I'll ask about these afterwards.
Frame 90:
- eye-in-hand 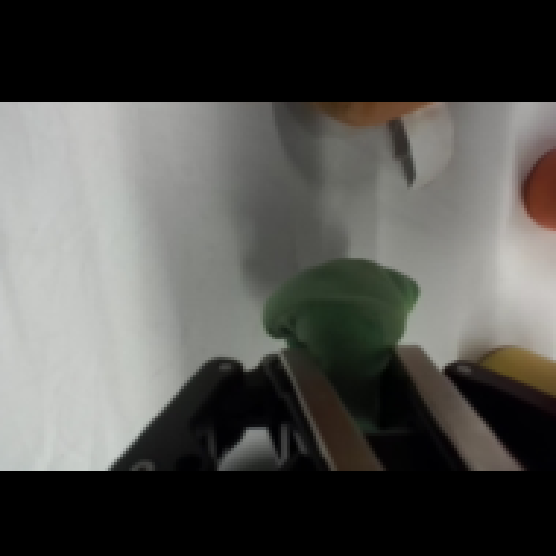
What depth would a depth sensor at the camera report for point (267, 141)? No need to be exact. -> ~233 millimeters
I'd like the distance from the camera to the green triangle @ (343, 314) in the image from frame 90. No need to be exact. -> ~124 millimeters
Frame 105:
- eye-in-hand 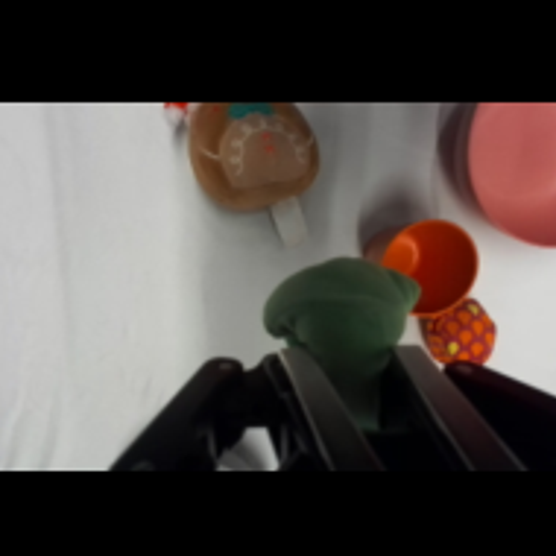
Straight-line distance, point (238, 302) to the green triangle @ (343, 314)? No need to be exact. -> ~247 millimeters
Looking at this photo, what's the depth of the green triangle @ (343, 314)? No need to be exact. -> ~126 millimeters
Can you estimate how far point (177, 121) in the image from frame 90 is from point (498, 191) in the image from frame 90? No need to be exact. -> ~222 millimeters
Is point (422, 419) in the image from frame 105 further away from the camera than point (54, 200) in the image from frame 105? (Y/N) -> N
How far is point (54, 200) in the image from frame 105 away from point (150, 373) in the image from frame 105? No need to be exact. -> ~197 millimeters
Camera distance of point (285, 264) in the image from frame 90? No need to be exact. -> ~251 millimeters
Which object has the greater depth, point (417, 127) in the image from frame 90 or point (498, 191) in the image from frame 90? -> point (498, 191) in the image from frame 90
